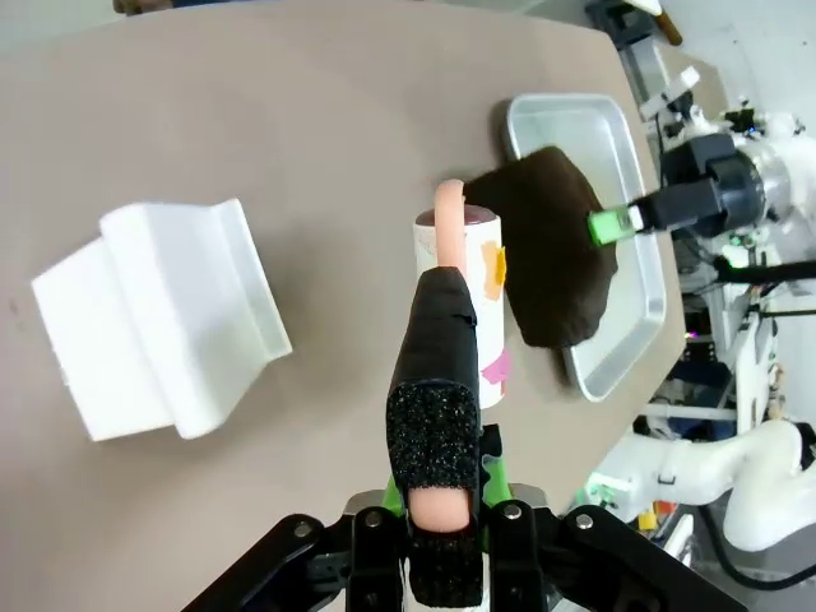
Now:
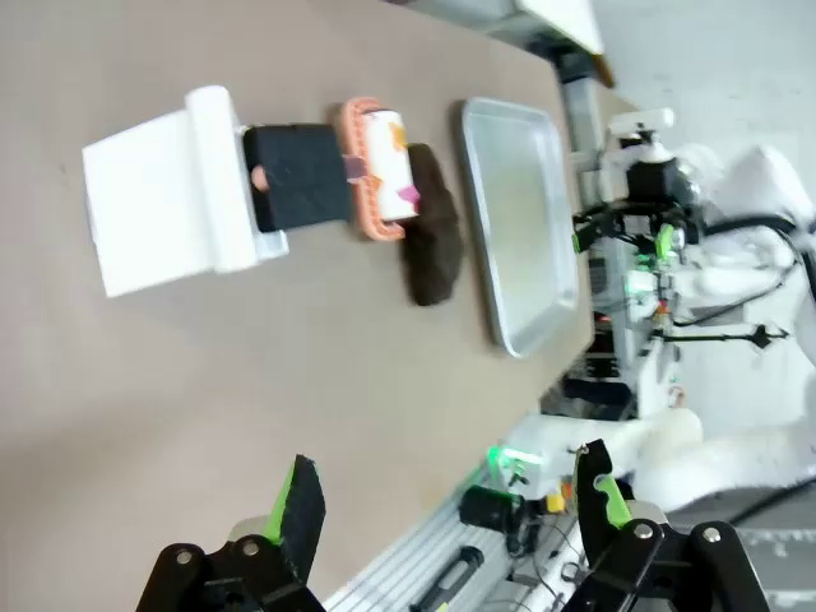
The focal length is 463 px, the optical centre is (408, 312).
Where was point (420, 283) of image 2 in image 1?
hidden
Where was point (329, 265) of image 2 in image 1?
[351, 350]
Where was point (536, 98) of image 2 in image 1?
[596, 79]
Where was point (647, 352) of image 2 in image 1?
[745, 326]
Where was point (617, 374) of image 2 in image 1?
[715, 358]
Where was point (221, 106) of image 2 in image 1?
[140, 231]
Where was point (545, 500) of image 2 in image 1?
[636, 520]
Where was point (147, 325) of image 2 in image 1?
[139, 461]
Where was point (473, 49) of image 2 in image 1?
[513, 36]
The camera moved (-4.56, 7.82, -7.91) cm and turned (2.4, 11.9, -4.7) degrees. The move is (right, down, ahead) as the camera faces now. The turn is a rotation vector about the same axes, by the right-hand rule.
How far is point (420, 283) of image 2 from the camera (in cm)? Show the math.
Same point in image 1: hidden, so can't triangulate
Depth by eye: about 48.0 cm
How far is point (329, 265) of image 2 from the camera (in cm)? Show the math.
Same point in image 1: (351, 350)
Lens distortion: small
Without the rotation = (351, 350) rotated by (-2.4, -11.9, 4.7) degrees = (245, 363)
Shift in y = 363 - 265 = 98 px
Pixels from centre = 363 - 312 = 51 px
Depth = (focal length * move down - pixels from centre * move ahead) / shift = (463 * 7.82 - 51 * (-7.91)) / 98 = (3620.66 - (-403.41)) / 98 = 4024.07 / 98 = 41.1 cm
